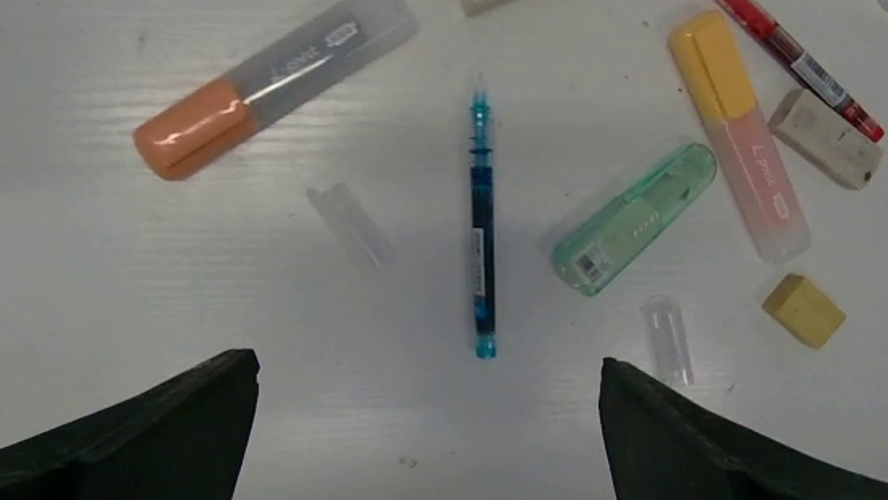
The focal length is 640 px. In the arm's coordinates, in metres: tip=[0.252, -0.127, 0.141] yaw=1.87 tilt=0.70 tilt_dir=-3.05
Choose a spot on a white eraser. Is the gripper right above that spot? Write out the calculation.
White eraser: at (803, 122)
Going straight down, the gripper lands at: (385, 277)
Gap right in the picture ≈ 0.184 m
Gap up in the picture ≈ 0.069 m
Picture right, in the arm's axes = (cos(yaw), sin(yaw)) = (cos(1.87), sin(1.87)) = (-0.295, 0.956)
Picture up, in the arm's axes = (-sin(yaw), cos(yaw)) = (-0.956, -0.295)
Move = gap right * picture right + gap up * picture up = 0.184 * (-0.295, 0.956) + 0.069 * (-0.956, -0.295) = (-0.120, 0.156) m
Goal = tip + move = (0.252, -0.127) + (-0.120, 0.156) = (0.132, 0.029) m
Distance to move = sqrt((-0.120)^2 + 0.156^2) = 0.197 m
Lined up (within 0.02 m)? 0.197 >= 0.02, so no
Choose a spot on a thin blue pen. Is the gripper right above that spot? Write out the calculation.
Thin blue pen: at (484, 237)
Going straight down, the gripper lands at: (385, 277)
Gap right in the picture ≈ 0.042 m
Gap up in the picture ≈ 0.017 m
Picture right, in the arm's axes = (cos(yaw), sin(yaw)) = (cos(1.87), sin(1.87)) = (-0.295, 0.956)
Picture up, in the arm's axes = (-sin(yaw), cos(yaw)) = (-0.956, -0.295)
Move = gap right * picture right + gap up * picture up = 0.042 * (-0.295, 0.956) + 0.017 * (-0.956, -0.295) = (-0.029, 0.035) m
Goal = tip + move = (0.252, -0.127) + (-0.029, 0.035) = (0.223, -0.092) m
Distance to move = sqrt((-0.029)^2 + 0.035^2) = 0.045 m
Lined up (within 0.02 m)? 0.045 >= 0.02, so no
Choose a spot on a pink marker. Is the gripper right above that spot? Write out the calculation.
Pink marker: at (702, 46)
Going straight down, the gripper lands at: (385, 277)
Gap right in the picture ≈ 0.131 m
Gap up in the picture ≈ 0.098 m
Picture right, in the arm's axes = (cos(yaw), sin(yaw)) = (cos(1.87), sin(1.87)) = (-0.295, 0.956)
Picture up, in the arm's axes = (-sin(yaw), cos(yaw)) = (-0.956, -0.295)
Move = gap right * picture right + gap up * picture up = 0.131 * (-0.295, 0.956) + 0.098 * (-0.956, -0.295) = (-0.132, 0.096) m
Goal = tip + move = (0.252, -0.127) + (-0.132, 0.096) = (0.120, -0.031) m
Distance to move = sqrt((-0.132)^2 + 0.096^2) = 0.163 m
Lined up (within 0.02 m)? 0.163 >= 0.02, so no
